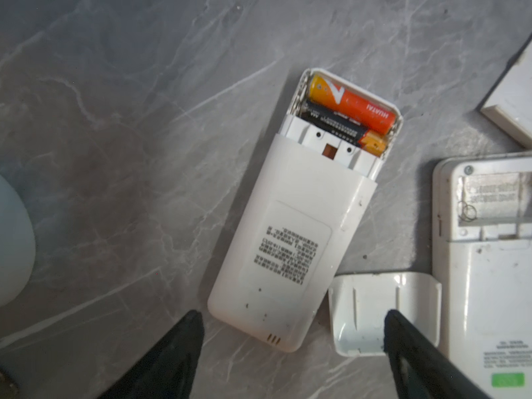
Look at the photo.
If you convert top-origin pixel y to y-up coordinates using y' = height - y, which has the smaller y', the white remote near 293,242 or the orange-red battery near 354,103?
the white remote
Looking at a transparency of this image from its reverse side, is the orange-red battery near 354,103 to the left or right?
left
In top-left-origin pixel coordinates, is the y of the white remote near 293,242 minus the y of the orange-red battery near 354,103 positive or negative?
positive
